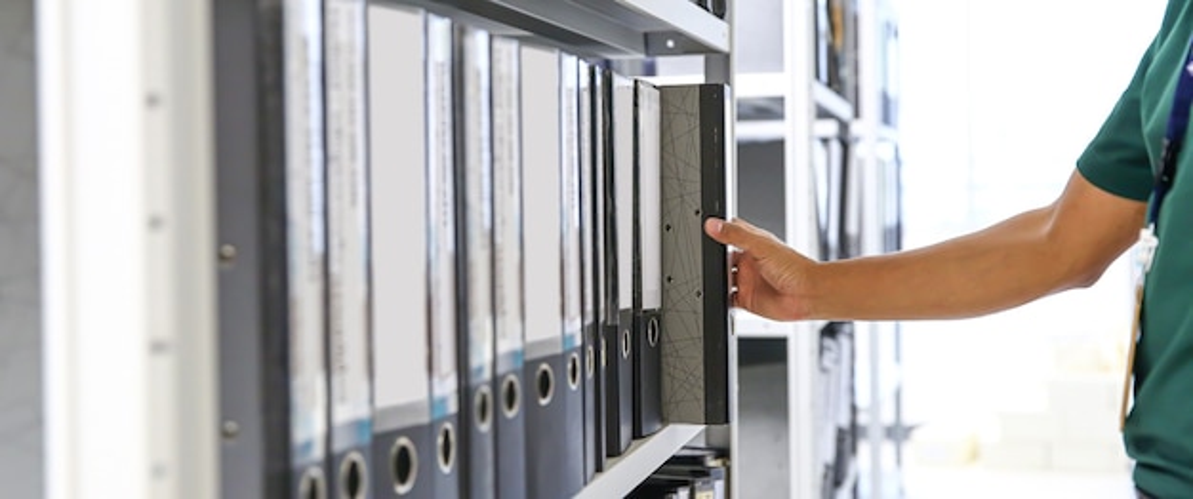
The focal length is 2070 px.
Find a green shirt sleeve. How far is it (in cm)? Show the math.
Position in the image: (1121, 145)
Opposite edges: (1112, 193), (1152, 44)
Size in the image = √((1152 − 1112)² + (193 − 44)²) = 154 px
True size ≈ 13.8 cm
Depth = focal length × true size ÷ size in the image = 2070 × 13.8 ÷ 154 = 185.5 cm
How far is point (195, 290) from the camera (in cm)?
110.5
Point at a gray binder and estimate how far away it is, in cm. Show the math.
Position in the image: (589, 273)
Opposite edges: (582, 59), (589, 479)
Size in the image = √((589 − 582)² + (479 − 59)²) = 420 px
True size ≈ 31.7 cm
Depth = focal length × true size ÷ size in the image = 2070 × 31.7 ÷ 420 = 156.2 cm
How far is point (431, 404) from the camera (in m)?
1.287
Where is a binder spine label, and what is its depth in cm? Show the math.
Position in the image: (443, 218)
Opposite edges: (435, 16), (443, 416)
Size in the image = √((443 − 435)² + (416 − 16)²) = 400 px
True size ≈ 25.1 cm
Depth = focal length × true size ÷ size in the image = 2070 × 25.1 ÷ 400 = 129.9 cm
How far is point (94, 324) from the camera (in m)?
1.090
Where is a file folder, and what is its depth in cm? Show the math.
Position in the image: (570, 273)
Opposite edges: (570, 56), (574, 490)
Size in the image = √((574 − 570)² + (490 − 56)²) = 434 px
True size ≈ 31.8 cm
Depth = focal length × true size ÷ size in the image = 2070 × 31.8 ÷ 434 = 151.7 cm
